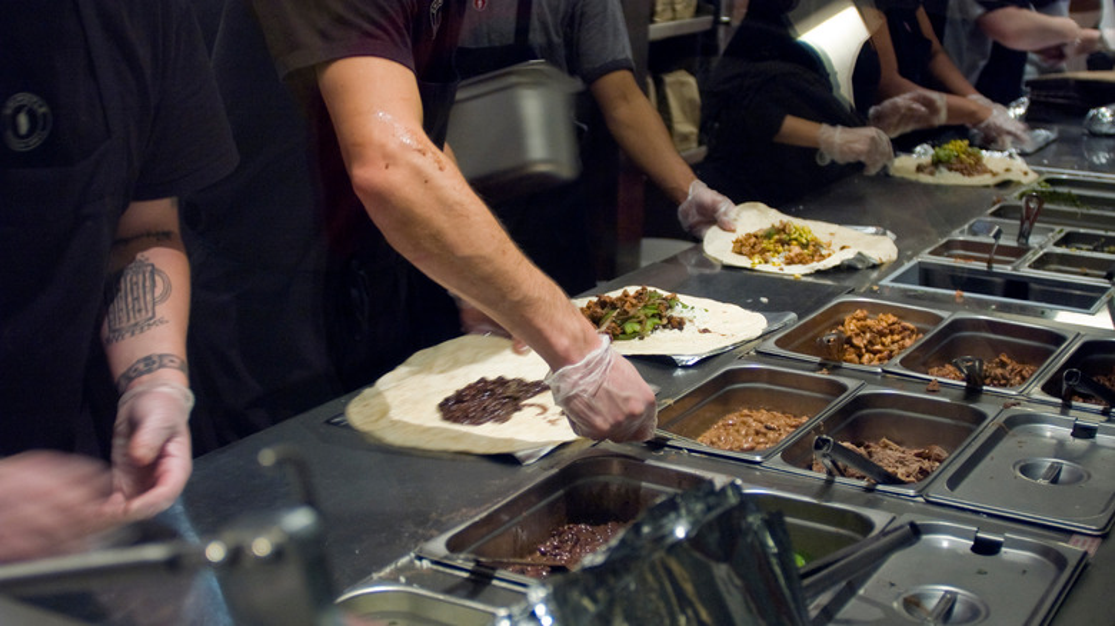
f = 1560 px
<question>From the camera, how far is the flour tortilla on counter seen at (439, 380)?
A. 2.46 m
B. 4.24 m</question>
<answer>A</answer>
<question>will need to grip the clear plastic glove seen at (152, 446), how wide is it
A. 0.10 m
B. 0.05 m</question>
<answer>A</answer>
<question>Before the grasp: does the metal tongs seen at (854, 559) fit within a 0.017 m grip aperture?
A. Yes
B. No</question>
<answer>B</answer>
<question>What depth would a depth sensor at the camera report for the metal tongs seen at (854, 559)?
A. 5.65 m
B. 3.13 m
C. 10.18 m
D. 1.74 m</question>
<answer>D</answer>
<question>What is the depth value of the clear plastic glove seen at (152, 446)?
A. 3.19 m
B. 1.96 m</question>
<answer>B</answer>
